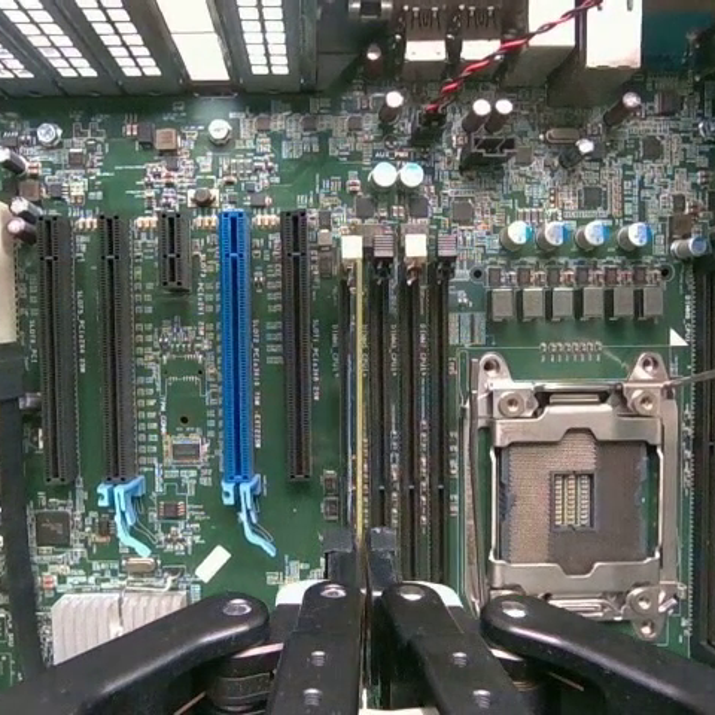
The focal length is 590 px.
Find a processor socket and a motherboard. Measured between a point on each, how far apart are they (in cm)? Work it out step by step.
Processor socket: at (577, 477), depth ≈ 20.6 cm
Motherboard: at (298, 316), depth ≈ 20.1 cm
Offset across the image ≈ 11.3 cm
Depth offset = 20.6 - 20.1 = 0.5 cm
Total distance = sqrt(offset across the image^2 + depth offset^2) = sqrt(11.3^2 + 0.5^2) = 11.3 cm
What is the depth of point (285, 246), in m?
0.198
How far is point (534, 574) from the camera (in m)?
0.204
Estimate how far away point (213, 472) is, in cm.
20.7
